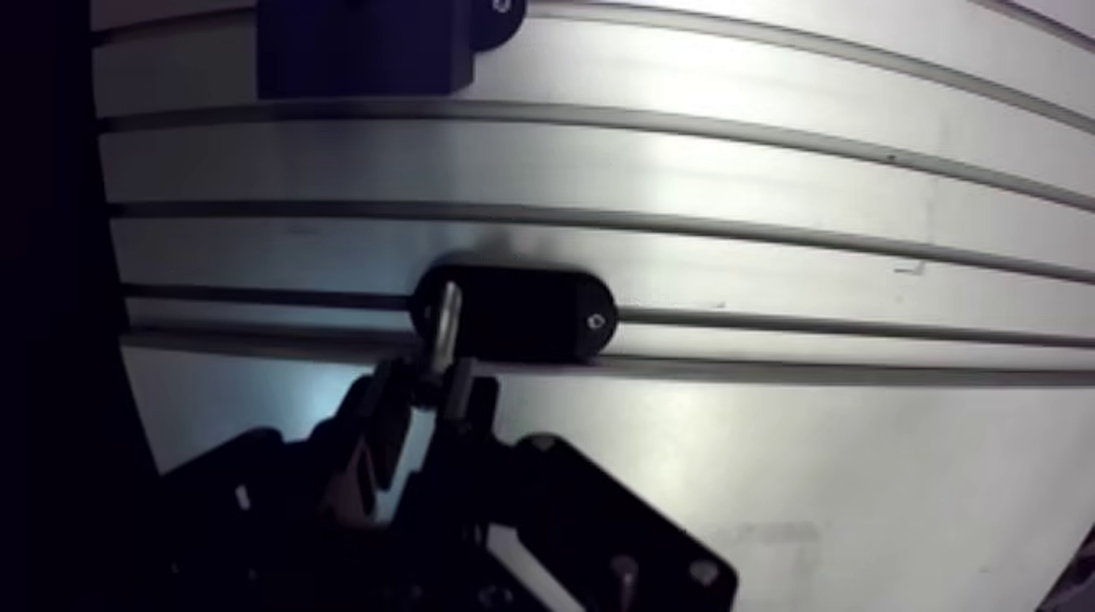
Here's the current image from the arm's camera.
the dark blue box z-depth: 20 centimetres
